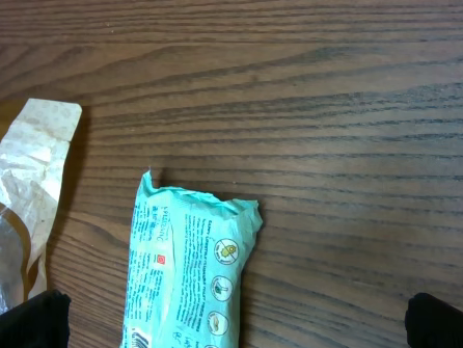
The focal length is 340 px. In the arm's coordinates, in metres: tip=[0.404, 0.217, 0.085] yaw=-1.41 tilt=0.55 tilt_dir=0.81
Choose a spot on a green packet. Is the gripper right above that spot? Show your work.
Green packet: at (192, 237)
Where the gripper would land: (305, 251)
Gap right in the picture ≈ -0.054 m
Gap up in the picture ≈ 0.008 m
Picture right, in the arm's axes = (cos(yaw), sin(yaw)) = (cos(-1.41), sin(-1.41)) = (0.160, -0.987)
Picture up, in the arm's axes = (-sin(yaw), cos(yaw)) = (0.987, 0.160)
Move = gap right × picture right + gap up × picture up = -0.054 × (0.160, -0.987) + 0.008 × (0.987, 0.160) = (-0.001, 0.055) m
Target = tip + move = (0.404, 0.217) + (-0.001, 0.055) = (0.403, 0.272) m
Distance to move = √((-0.001)² + 0.055²) = 0.055 m
Lined up (within 0.02 m)? 0.055 ≥ 0.02, so no
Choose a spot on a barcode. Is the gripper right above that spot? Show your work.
Barcode: at (139, 342)
Where the gripper would land: (305, 251)
Gap right in the picture ≈ -0.091 m
Gap up in the picture ≈ -0.055 m
Picture right, in the arm's axes = (cos(yaw), sin(yaw)) = (cos(-1.41), sin(-1.41)) = (0.160, -0.987)
Picture up, in the arm's axes = (-sin(yaw), cos(yaw)) = (0.987, 0.160)
Move = gap right × picture right + gap up × picture up = -0.091 × (0.160, -0.987) + (-0.055) × (0.987, 0.160) = (-0.069, 0.081) m
Target = tip + move = (0.404, 0.217) + (-0.069, 0.081) = (0.335, 0.298) m
Distance to move = √((-0.069)² + 0.081²) = 0.106 m
Lined up (within 0.02 m)? 0.106 ≥ 0.02, so no
